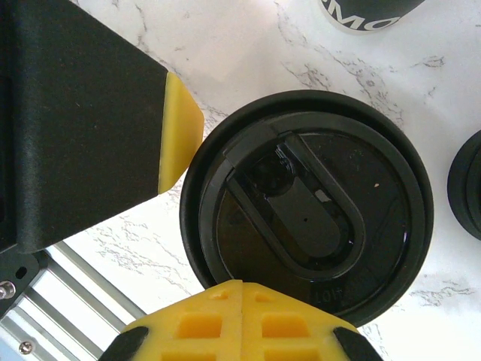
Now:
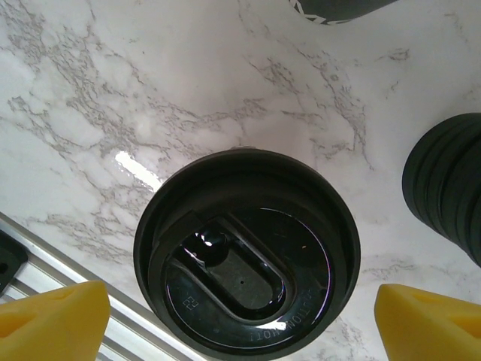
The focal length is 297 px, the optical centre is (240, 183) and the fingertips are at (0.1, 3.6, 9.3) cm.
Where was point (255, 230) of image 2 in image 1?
[323, 160]
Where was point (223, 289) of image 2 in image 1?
[283, 226]
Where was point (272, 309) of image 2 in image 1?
[337, 259]
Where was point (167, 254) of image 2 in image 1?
[231, 168]
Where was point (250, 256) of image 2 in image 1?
[317, 189]
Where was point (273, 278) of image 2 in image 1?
[340, 219]
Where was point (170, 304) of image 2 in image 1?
[219, 247]
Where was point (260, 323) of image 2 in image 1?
[322, 276]
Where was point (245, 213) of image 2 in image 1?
[315, 141]
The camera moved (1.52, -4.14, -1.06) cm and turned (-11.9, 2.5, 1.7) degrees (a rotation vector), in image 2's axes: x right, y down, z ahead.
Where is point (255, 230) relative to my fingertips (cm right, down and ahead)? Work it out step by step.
Same point in image 1: (323, 160)
Lens distortion: small
Without the rotation = (323, 160) rotated by (11.9, -2.5, -1.7) degrees = (310, 94)
Shift in y = 94 − 230 = -136 px
Pixels from centre = 94 − 183 = -89 px
Depth = (focal length × move down − pixels from centre × move ahead) ÷ shift = (297 × (-4.14) − (-89) × (-1.06)) ÷ (-136) = (-1229.58 − 94.34) ÷ (-136) = -1323.92 ÷ (-136) = 9.7 cm
Right of the camera = (x − centre x) × depth ÷ focal length = (255 − 240) × 9.7 ÷ 297 = 0.5 cm
Down from the camera = (y − centre y) × depth ÷ focal length = (230 − 183) × 9.7 ÷ 297 = 1.5 cm
Offset = (right, down, depth) − fingertips = (0.5, 1.5, 9.7) − (0.1, 3.6, 9.3) = (0.4, -2.1, 0.4) cm
Would the fingertips close on that exact spot? maybe
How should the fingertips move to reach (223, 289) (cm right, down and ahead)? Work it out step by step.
Same point in image 1: (283, 226)
Lens distortion: small
Without the rotation = (283, 226) rotated by (11.9, -2.5, -1.7) degrees = (270, 163)
Shift in y = 163 − 289 = -126 px
Pixels from centre = 163 − 183 = -20 px
Depth = (focal length × move down − pixels from centre × move ahead) ÷ shift = (297 × (-4.14) − (-20) × (-1.06)) ÷ (-126) = (-1229.58 − 21.2) ÷ (-126) = -1250.78 ÷ (-126) = 9.9 cm
Right of the camera = (x − centre x) × depth ÷ focal length = (223 − 240) × 9.9 ÷ 297 = -0.6 cm
Down from the camera = (y − centre y) × depth ÷ focal length = (289 − 183) × 9.9 ÷ 297 = 3.5 cm
Offset = (right, down, depth) − fingertips = (-0.6, 3.5, 9.9) − (0.1, 3.6, 9.3) = (-0.7, -0.1, 0.6) cm
Would the fingertips close on that exact spot? maybe
